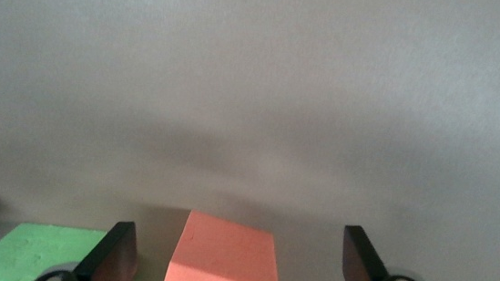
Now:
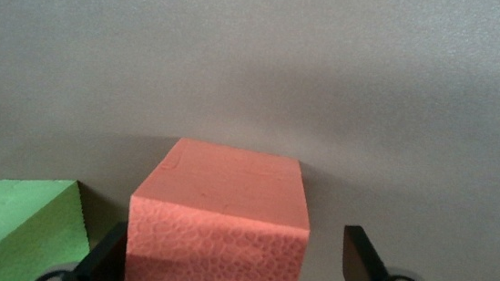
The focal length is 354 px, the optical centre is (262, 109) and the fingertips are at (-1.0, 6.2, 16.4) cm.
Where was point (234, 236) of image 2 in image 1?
out of view
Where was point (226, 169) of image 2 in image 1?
[225, 241]
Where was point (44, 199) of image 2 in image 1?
[87, 247]
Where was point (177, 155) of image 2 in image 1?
[191, 228]
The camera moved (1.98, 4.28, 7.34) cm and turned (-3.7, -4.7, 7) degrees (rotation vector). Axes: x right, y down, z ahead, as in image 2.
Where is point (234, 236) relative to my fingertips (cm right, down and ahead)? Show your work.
Same point in image 1: out of view, so can't triangulate
Estimated depth ~ 11.6 cm
Right of the camera = (x - centre x) * depth / focal length = (234 - 262) * 11.6 / 354 = -0.9 cm
Down from the camera = (y - centre y) * depth / focal length = (236 - 109) * 11.6 / 354 = 4.2 cm
From the fingertips = (right, down, depth) - fingertips = (-0.9, 4.2, 11.6) - (-1.0, 6.2, 16.4) = (0.1, -2.0, -4.8) cm
Would the fingertips close on that exact spot? no
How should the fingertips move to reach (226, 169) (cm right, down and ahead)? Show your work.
Same point in image 1: (225, 241)
Lens distortion: small
Corrected for the turn = (225, 241) rotated by (3.7, 4.7, -7) degrees = (269, 217)
Shift in y = 217 - 169 = 48 px
Pixels from centre = 217 - 109 = 108 px
Depth = (focal length * move down - pixels from centre * move ahead) / shift = (354 * 4.28 - 108 * 7.34) / 48 = (1515.12 - 792.72) / 48 = 722.4 / 48 = 15.0 cm
Right of the camera = (x - centre x) * depth / focal length = (226 - 262) * 15.0 / 354 = -1.5 cm
Down from the camera = (y - centre y) * depth / focal length = (169 - 109) * 15.0 / 354 = 2.5 cm
From the fingertips = (right, down, depth) - fingertips = (-1.5, 2.5, 15.0) - (-1.0, 6.2, 16.4) = (-0.5, -3.7, -1.4) cm
Would the fingertips close on that exact spot? no
